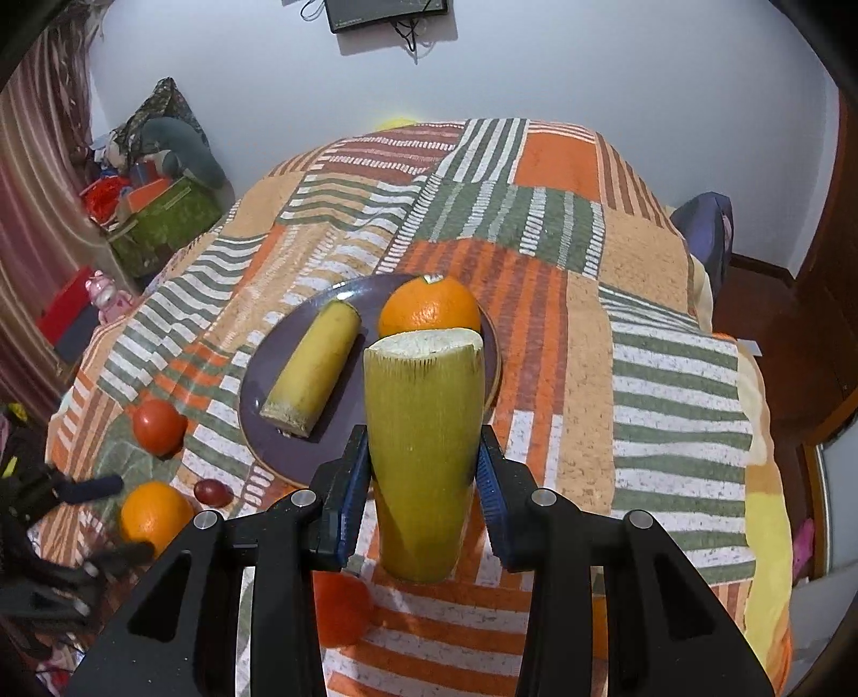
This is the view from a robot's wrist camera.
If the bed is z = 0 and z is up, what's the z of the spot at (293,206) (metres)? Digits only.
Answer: 0.031
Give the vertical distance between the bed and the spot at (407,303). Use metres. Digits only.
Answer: 0.045
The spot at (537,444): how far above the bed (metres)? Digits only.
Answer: 0.000
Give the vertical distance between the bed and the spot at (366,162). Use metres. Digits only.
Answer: 0.046
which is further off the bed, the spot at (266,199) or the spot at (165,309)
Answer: spot at (266,199)
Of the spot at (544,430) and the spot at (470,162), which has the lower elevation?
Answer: spot at (544,430)
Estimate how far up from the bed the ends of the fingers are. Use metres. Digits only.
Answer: 0.057
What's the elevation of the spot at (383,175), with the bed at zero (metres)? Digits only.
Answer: 0.031
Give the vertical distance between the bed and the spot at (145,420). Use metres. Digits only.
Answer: 0.028
